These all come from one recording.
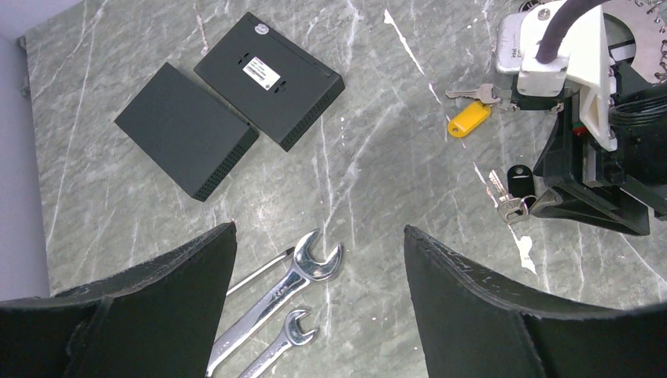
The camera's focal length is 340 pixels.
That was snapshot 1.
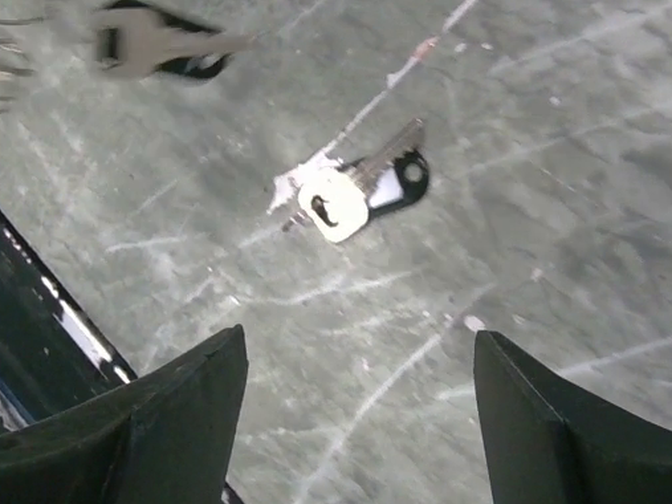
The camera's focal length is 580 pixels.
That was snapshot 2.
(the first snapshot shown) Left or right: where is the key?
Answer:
right
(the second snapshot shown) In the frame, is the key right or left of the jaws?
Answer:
left
